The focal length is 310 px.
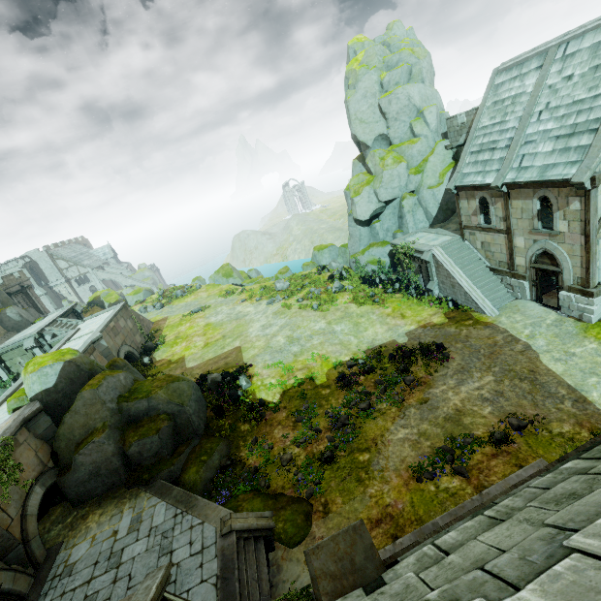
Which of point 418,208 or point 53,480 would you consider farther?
point 418,208

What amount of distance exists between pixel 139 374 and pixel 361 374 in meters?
14.4

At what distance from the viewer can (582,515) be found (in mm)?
2602

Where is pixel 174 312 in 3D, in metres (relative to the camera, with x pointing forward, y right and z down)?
(40.30, -16.33, 1.55)

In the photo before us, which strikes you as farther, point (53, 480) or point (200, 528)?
point (53, 480)

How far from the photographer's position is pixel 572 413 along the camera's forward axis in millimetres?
12644

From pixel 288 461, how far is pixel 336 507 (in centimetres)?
328

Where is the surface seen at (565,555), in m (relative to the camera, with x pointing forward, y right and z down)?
(2.20, 1.86, 1.79)

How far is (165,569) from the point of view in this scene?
7.27 metres

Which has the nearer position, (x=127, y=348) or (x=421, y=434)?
(x=421, y=434)

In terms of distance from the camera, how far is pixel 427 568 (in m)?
3.10

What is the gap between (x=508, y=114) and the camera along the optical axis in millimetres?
18168

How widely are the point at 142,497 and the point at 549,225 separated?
25601 millimetres

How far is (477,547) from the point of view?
9.77 feet

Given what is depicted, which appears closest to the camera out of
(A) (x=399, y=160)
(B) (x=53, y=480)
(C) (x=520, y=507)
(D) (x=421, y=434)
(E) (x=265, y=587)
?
(C) (x=520, y=507)

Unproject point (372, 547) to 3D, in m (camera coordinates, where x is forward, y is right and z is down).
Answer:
(3.75, 0.86, 2.95)

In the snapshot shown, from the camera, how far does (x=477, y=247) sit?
72.0ft

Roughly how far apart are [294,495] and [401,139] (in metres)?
28.9

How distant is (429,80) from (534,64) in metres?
12.1

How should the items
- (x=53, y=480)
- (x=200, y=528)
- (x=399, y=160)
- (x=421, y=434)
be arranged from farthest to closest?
(x=399, y=160) > (x=53, y=480) > (x=421, y=434) > (x=200, y=528)

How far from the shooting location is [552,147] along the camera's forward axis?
1544cm

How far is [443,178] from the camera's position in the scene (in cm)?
2608

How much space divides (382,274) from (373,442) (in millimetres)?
18116
